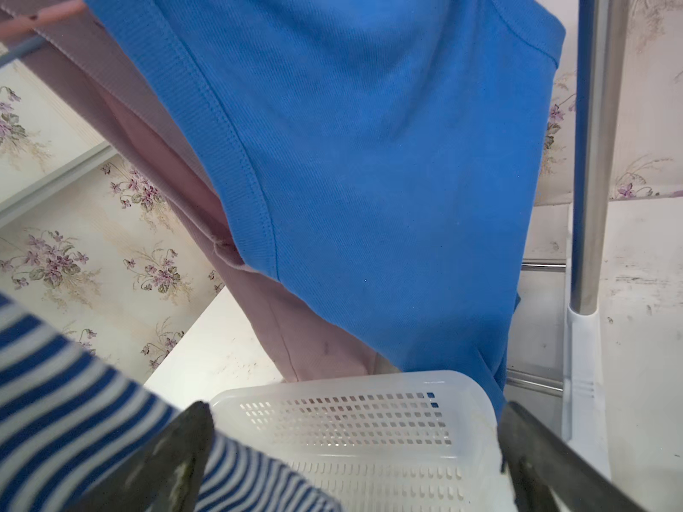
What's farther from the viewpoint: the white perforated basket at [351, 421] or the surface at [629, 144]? surface at [629, 144]
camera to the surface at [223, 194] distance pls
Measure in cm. 17
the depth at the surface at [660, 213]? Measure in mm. 387
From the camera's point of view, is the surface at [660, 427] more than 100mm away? Yes.
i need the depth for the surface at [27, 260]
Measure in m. 0.58
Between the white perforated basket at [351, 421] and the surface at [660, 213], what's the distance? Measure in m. 0.50
